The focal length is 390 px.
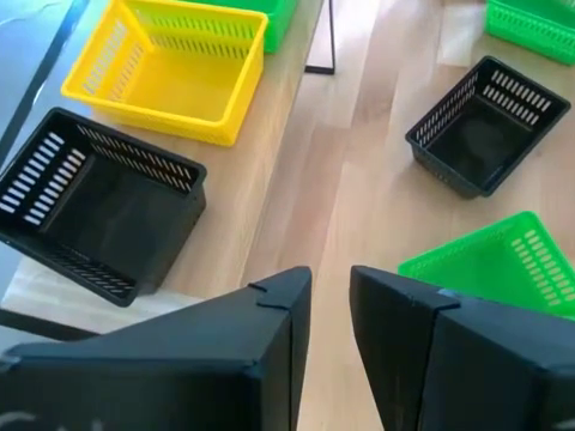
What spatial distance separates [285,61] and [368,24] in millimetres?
276

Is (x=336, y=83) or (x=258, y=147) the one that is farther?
(x=336, y=83)

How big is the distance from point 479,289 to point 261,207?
270 mm

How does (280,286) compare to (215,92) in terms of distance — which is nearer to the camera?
(280,286)

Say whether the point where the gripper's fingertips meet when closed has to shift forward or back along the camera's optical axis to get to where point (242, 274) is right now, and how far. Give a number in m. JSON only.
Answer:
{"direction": "forward", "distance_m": 0.208}

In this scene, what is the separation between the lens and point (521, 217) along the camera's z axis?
0.398m

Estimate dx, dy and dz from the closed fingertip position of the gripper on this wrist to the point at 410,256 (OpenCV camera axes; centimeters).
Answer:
(13.1, 2.8, 34.0)

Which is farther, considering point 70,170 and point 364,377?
point 364,377

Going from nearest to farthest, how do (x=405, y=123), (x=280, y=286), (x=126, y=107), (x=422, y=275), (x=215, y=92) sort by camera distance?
(x=280, y=286), (x=126, y=107), (x=215, y=92), (x=422, y=275), (x=405, y=123)

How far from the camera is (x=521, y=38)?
1.708 feet

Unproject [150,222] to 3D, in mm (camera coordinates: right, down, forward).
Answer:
(-118, 6, 337)

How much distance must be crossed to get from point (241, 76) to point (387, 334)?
0.276 m

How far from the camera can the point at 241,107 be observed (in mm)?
331

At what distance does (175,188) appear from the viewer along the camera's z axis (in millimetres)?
340

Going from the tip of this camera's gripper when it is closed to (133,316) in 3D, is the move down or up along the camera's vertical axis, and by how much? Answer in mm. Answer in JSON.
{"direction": "down", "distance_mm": 62}

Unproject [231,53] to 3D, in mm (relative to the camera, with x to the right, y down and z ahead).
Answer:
(-53, -156, 374)

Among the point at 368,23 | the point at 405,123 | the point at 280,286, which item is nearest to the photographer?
the point at 280,286

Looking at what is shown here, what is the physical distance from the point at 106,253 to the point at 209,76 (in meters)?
0.191

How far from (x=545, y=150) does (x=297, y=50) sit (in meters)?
0.336

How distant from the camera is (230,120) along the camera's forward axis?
30.7 centimetres

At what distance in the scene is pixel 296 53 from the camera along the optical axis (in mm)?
382

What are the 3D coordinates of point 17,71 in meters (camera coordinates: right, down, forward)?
(-1.268, -0.677, 1.829)

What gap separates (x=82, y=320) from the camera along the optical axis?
320 millimetres

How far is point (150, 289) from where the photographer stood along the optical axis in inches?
11.46

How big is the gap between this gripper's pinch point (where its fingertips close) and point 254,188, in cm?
23.5

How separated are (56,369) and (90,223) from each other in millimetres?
345

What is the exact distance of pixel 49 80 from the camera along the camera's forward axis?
178.3 cm
